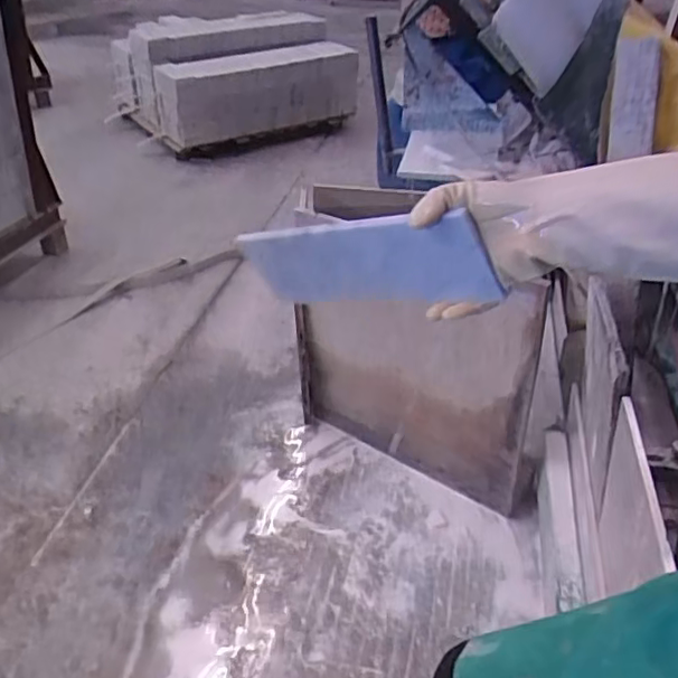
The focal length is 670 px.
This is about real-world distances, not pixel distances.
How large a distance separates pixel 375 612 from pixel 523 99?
3.207 ft

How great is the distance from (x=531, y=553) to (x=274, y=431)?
67.6 cm

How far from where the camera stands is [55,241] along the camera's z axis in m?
2.311

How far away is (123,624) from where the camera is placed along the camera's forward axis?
49.28 inches

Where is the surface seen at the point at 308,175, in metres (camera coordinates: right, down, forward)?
(-0.125, -0.663, 2.699)

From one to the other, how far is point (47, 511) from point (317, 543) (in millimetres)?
597

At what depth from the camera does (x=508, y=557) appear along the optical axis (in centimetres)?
135.1

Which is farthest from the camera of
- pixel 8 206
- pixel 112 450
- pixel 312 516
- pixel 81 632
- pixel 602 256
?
pixel 8 206

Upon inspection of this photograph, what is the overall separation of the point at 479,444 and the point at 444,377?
0.543 feet

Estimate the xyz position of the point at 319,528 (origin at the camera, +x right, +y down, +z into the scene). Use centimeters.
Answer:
(-4.2, 40.2, 141.5)

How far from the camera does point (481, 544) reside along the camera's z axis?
4.498 ft

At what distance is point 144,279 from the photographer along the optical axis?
217.3 centimetres

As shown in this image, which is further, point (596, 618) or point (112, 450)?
point (112, 450)

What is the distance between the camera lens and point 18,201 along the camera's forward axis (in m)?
1.993

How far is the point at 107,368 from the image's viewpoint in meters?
1.812

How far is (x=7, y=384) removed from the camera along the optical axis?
178.2 centimetres

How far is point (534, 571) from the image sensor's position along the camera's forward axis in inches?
52.31

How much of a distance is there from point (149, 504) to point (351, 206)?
986 mm

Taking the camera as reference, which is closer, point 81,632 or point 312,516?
point 81,632

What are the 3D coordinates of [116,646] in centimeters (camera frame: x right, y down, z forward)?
(-40.4, 55.9, 121.4)

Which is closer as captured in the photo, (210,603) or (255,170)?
(210,603)

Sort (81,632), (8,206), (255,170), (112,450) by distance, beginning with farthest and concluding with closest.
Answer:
(255,170) → (8,206) → (112,450) → (81,632)

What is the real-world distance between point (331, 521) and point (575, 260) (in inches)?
41.03
